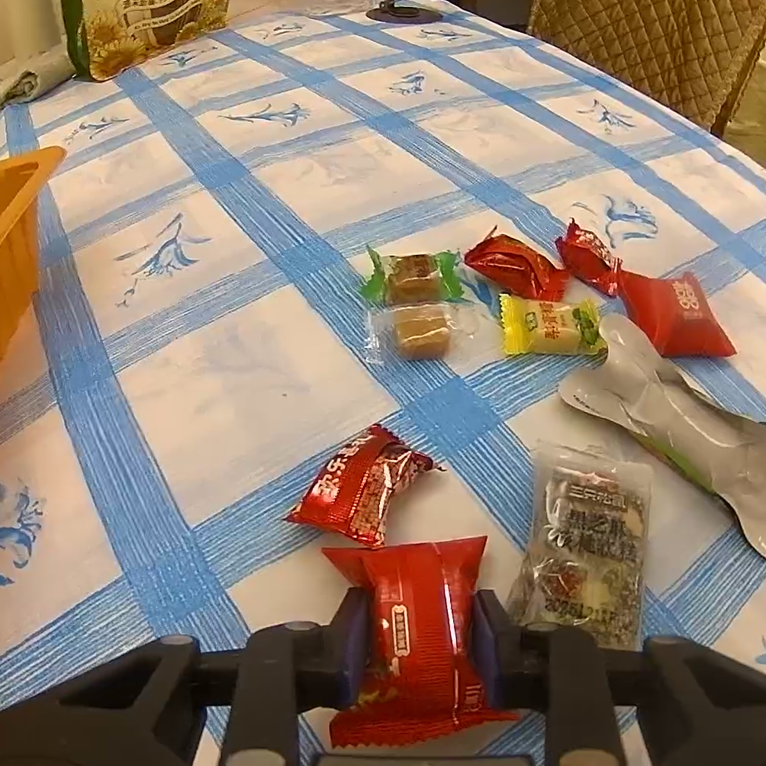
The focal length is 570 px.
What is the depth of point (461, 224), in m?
0.278
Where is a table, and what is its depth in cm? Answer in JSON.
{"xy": [301, 80], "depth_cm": 37.6}
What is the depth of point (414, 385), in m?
0.221
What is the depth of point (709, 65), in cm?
62.9
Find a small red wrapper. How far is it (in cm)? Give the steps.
Pixel: (362, 492)
Edge pixels: (325, 465), (387, 509)
Size in pixels = sqrt((387 - 325)^2 + (509 - 465)^2) = 76 px
Actual size ≈ 2.6 cm
Depth = focal length * actual size / size in pixels = 570 * 2.6 / 76 = 19.5 cm
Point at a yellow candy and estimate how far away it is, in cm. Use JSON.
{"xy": [549, 328], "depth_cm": 22.7}
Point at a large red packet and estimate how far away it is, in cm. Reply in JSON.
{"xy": [675, 317], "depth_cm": 21.9}
